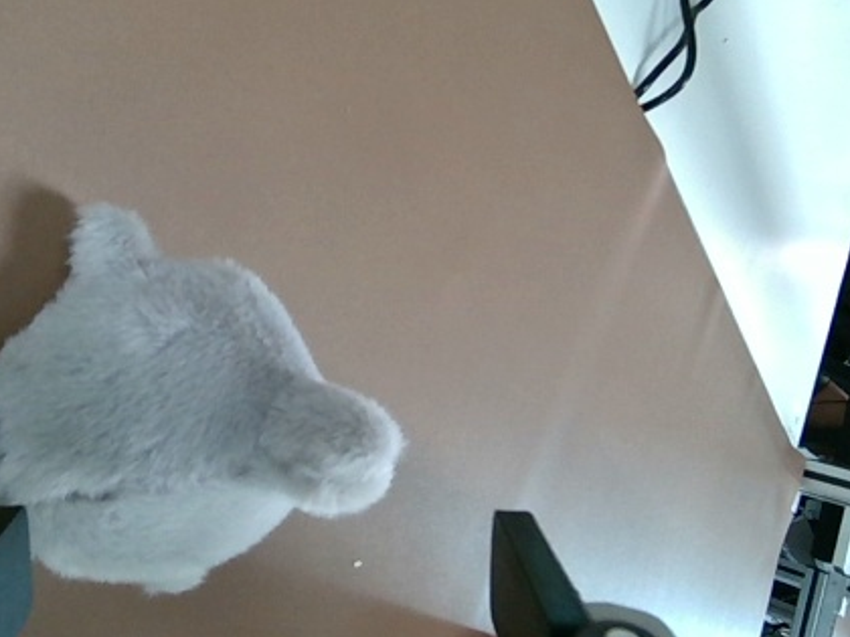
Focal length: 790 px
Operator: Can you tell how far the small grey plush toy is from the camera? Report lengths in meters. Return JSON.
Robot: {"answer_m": 0.194}
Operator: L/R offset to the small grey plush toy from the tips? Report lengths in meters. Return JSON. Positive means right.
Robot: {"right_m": -0.026}
